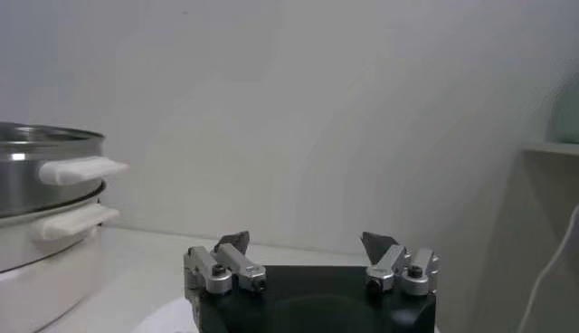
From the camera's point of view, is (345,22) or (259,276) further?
(345,22)

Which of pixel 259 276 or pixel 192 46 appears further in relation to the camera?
pixel 192 46

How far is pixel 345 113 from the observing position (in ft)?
1.893

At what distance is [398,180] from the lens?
1.919 feet

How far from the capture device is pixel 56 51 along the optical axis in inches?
24.36

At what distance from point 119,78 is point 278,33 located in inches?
13.51

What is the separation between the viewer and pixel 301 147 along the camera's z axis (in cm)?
59.4

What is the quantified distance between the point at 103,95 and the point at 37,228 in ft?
1.328

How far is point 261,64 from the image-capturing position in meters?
0.582

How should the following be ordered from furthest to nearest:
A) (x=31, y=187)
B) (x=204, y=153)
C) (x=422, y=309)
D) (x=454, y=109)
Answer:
(x=204, y=153) → (x=454, y=109) → (x=31, y=187) → (x=422, y=309)

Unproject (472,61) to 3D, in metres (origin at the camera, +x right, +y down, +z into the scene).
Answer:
(0.332, -0.195, 0.542)

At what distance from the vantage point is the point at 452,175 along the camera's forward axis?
57.2 cm

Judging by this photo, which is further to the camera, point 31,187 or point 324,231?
point 324,231

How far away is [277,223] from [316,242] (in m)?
0.091

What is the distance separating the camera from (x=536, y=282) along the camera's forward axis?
589mm

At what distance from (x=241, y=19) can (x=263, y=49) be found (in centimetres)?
7.3

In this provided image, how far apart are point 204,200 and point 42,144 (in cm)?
35.1

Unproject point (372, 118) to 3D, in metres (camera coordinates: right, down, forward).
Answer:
(0.154, -0.094, 0.573)

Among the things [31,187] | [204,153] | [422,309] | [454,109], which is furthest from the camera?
[204,153]

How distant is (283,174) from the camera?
60.6cm

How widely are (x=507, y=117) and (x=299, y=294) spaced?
1.922 feet

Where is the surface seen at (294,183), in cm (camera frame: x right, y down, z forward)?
(0.3, 3.2, 60.7)

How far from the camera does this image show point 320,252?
629 mm
